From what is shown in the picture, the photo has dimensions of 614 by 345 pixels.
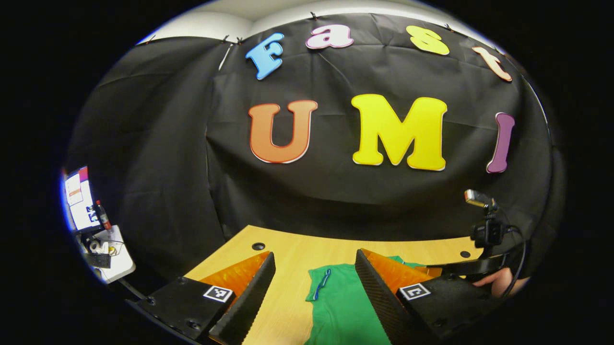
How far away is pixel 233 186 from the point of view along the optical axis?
0.68 meters

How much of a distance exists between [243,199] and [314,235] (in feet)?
1.24

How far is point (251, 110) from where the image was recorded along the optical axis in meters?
0.57

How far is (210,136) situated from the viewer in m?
0.63

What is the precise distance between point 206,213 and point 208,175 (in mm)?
246

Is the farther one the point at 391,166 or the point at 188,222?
the point at 188,222

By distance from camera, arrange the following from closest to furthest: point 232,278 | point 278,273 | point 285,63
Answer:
point 232,278 → point 278,273 → point 285,63

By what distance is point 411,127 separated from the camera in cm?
39.8

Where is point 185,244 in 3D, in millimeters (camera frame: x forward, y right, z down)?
(535, -629, 408)

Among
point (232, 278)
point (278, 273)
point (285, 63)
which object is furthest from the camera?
point (285, 63)

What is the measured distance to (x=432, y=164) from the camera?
39.8cm

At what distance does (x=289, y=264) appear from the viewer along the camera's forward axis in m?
0.42

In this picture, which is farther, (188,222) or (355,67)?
(188,222)

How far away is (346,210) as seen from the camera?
54.8cm

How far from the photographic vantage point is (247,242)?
1.675 ft

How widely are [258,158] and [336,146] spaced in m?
0.31

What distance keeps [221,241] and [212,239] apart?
0.260ft

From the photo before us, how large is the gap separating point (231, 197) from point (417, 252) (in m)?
0.86

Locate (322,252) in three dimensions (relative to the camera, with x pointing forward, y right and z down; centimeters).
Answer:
(48.1, 5.5, 31.0)

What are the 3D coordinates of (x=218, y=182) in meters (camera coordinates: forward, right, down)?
(0.687, -0.446, 0.040)

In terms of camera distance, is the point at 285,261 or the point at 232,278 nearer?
the point at 232,278

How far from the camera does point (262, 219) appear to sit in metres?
0.68

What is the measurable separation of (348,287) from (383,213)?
12.84 inches
